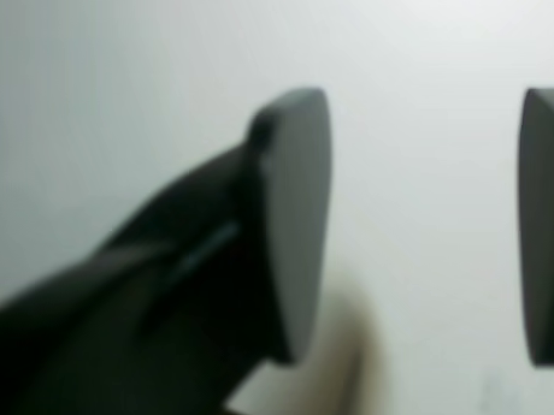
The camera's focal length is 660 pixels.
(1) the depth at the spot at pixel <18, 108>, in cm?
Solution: 19.7 cm
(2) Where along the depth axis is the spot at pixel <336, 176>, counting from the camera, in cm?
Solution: 18.9 cm
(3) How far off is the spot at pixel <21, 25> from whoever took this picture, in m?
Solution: 0.197 m
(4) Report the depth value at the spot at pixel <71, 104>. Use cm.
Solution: 19.6 cm
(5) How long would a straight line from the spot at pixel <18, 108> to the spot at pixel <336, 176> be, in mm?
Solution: 87 mm
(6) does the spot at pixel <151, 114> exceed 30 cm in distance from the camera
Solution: No
